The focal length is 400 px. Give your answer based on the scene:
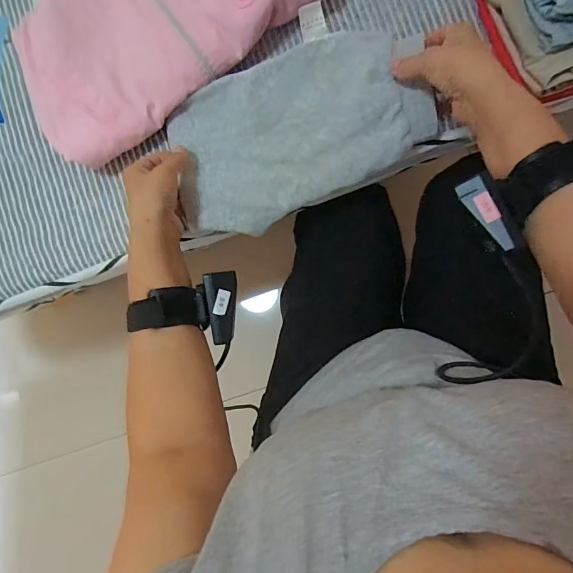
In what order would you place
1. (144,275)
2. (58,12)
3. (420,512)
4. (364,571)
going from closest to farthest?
1. (364,571)
2. (420,512)
3. (144,275)
4. (58,12)

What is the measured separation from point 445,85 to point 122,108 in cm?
33.1

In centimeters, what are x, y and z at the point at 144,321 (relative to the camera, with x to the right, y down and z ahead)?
(-12.7, 3.2, 36.0)

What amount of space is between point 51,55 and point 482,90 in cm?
45.0

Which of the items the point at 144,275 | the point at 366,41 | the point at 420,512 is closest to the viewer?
the point at 420,512

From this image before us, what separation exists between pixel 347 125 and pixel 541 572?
39.0 centimetres

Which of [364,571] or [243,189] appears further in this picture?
[243,189]

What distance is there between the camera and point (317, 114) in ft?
1.405

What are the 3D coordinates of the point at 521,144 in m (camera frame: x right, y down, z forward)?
(0.183, -0.110, 0.305)

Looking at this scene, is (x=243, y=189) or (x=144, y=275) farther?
(x=243, y=189)

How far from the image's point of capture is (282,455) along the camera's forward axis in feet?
0.825

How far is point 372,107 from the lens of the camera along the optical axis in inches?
16.02

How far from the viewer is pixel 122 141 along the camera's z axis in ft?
1.465

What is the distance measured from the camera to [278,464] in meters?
0.246

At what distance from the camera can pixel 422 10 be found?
0.450 meters

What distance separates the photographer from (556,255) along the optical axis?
0.300m

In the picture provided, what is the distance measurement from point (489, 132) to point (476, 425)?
0.772 ft

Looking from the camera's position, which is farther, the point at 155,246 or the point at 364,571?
the point at 155,246

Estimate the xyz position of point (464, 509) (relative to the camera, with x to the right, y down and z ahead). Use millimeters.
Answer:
(93, 117, 204)

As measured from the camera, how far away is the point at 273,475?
241 millimetres

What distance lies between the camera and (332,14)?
46.5cm

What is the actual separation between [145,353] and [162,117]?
0.270 meters

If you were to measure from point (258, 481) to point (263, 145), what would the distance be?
34.0 centimetres
